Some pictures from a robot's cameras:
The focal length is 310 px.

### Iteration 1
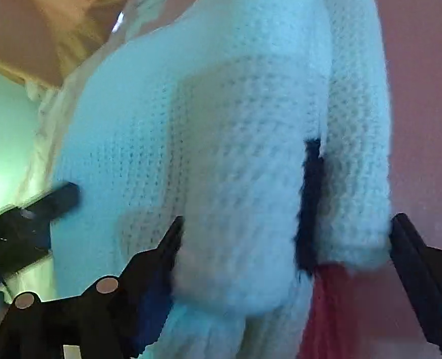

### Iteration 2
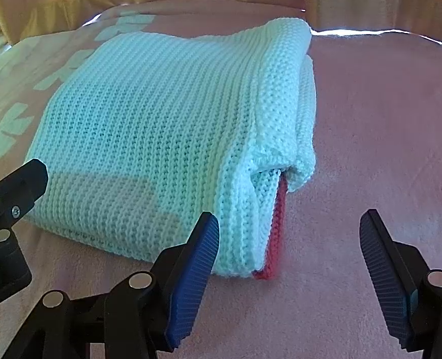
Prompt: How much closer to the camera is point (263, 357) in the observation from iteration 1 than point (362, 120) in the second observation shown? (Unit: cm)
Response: 16.2 centimetres

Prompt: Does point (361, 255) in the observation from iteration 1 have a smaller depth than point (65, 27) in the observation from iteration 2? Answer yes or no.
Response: Yes

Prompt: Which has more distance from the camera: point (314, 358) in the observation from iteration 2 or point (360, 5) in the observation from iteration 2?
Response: Point (360, 5) in the observation from iteration 2

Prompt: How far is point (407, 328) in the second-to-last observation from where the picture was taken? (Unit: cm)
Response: 9.8 centimetres

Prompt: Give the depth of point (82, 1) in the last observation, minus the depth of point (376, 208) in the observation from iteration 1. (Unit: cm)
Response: 40.3 centimetres

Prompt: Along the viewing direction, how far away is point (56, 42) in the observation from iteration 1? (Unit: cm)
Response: 50.7 centimetres

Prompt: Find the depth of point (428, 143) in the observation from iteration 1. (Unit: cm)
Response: 11.1 centimetres

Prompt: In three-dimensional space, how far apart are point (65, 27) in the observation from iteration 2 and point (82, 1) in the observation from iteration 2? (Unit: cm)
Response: 7.2 centimetres

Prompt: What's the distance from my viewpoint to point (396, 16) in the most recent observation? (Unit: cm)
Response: 36.7 centimetres

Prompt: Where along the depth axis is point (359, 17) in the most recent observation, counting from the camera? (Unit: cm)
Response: 37.2 centimetres

